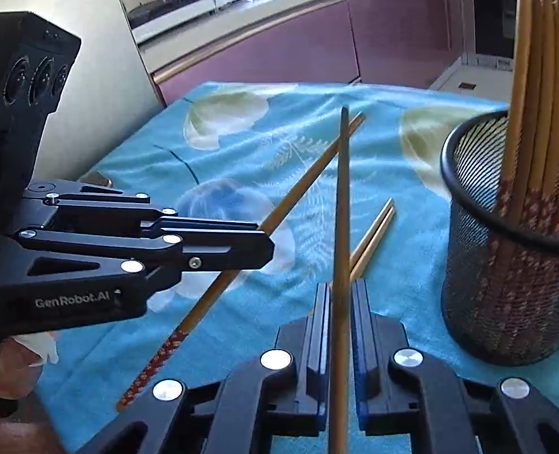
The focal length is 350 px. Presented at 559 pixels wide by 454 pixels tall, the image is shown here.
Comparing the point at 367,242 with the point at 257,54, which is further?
the point at 257,54

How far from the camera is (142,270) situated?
10.9cm

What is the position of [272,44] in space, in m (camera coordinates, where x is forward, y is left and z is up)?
(0.822, 0.033, 0.474)

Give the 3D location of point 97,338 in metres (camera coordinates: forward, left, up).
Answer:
(0.230, 0.142, -0.085)

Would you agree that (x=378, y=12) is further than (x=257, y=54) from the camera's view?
Yes

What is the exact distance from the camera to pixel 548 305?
102 millimetres

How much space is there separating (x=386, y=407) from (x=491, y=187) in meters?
0.119

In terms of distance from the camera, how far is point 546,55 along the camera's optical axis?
10.3 cm

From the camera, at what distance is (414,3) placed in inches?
51.36

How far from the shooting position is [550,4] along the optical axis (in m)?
0.095

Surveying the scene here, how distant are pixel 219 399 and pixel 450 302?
5.19 inches

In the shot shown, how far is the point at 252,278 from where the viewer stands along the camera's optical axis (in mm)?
232

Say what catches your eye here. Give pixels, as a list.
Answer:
- black mesh cup (543, 246)

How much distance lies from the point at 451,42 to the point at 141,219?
7.726ft

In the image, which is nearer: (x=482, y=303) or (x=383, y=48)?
(x=482, y=303)

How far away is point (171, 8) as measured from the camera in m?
0.780

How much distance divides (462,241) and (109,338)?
23.8 centimetres

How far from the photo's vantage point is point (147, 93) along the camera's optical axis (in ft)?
1.798
